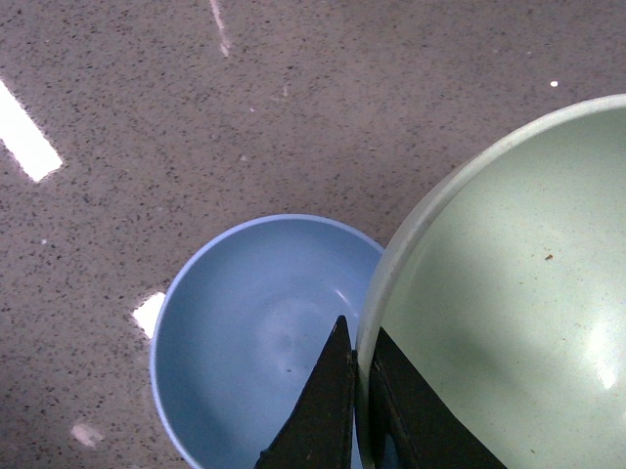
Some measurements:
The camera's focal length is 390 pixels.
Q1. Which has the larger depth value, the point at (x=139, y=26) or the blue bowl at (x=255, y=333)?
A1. point at (x=139, y=26)

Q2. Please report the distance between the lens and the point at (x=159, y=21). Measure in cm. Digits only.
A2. 26.8

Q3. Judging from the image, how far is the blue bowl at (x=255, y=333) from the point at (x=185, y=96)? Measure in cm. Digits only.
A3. 16.2

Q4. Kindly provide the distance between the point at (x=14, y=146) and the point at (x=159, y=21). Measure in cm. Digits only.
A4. 12.6

